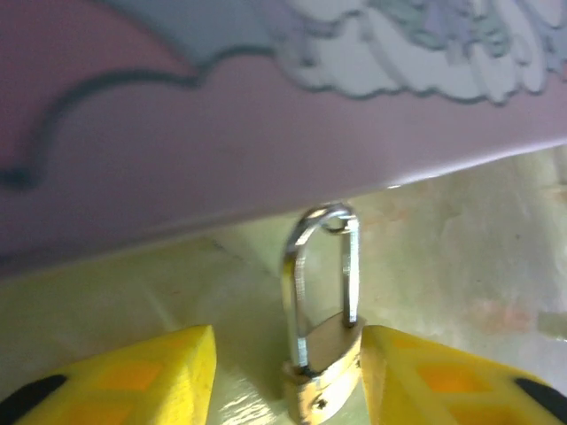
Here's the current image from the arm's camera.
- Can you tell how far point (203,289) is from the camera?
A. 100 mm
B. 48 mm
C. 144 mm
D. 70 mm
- A
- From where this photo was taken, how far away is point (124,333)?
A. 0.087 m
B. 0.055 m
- A
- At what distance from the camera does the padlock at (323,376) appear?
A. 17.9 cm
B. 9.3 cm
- B
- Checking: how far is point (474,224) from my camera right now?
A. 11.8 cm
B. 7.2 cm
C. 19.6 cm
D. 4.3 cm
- C
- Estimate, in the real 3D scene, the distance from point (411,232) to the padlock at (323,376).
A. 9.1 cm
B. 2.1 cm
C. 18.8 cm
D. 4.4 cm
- A
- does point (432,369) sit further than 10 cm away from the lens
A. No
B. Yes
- A
